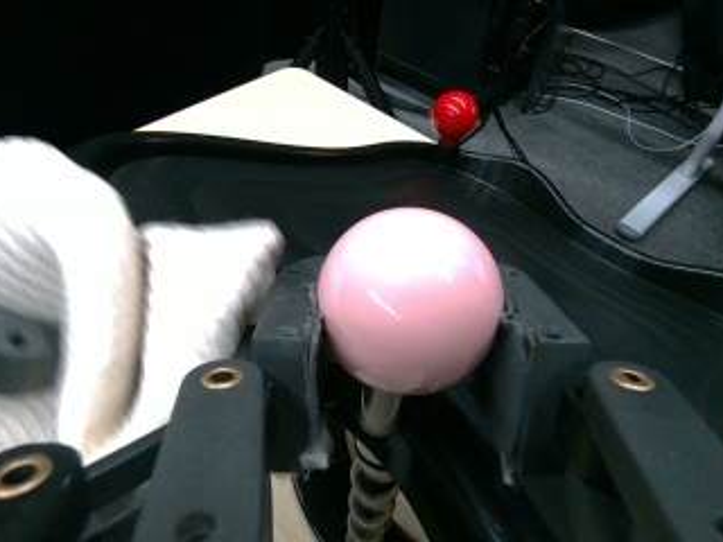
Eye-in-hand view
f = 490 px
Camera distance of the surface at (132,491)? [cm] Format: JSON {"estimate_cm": 6.4}
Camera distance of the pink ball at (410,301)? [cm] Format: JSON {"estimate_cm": 7.6}
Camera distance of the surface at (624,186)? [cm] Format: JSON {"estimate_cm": 150.8}
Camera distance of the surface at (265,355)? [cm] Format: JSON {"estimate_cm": 7.3}
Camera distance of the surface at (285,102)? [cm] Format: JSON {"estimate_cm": 58.7}
